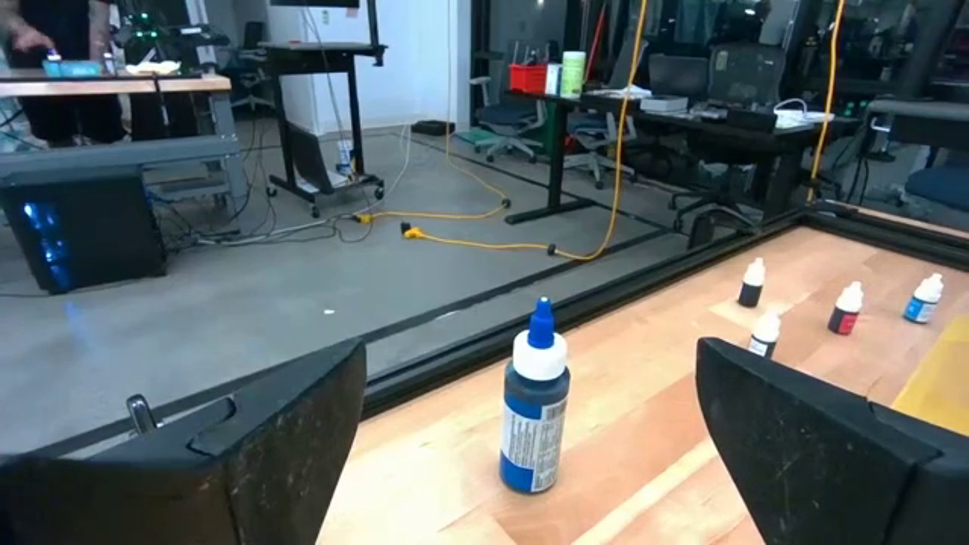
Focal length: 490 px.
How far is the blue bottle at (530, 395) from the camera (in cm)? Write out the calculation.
Real size ≈ 3.2 cm
Endpoints: (505, 394), (567, 397)
Size in the image = √((567 − 505)² + (397 − 394)²) = 62 px
Distance from the camera = focal length × real size / size in the image = 490 × 3.2 / 62 = 25.3 cm
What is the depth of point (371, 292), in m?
2.132
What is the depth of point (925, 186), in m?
2.295
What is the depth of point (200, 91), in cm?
244.1
